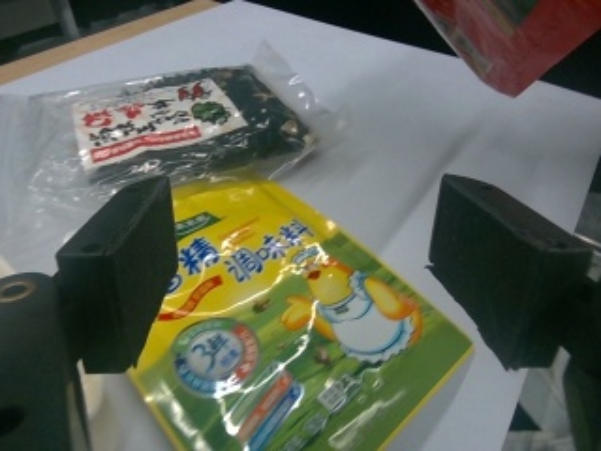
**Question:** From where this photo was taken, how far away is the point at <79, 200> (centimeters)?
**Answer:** ~25.8cm

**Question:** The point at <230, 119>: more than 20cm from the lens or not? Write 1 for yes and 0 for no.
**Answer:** 1

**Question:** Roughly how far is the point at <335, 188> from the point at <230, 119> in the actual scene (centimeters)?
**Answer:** ~9.7cm

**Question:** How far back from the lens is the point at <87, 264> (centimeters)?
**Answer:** ~7.1cm

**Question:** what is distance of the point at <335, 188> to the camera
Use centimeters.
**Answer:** ~30.9cm

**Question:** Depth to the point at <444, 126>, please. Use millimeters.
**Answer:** ~384mm

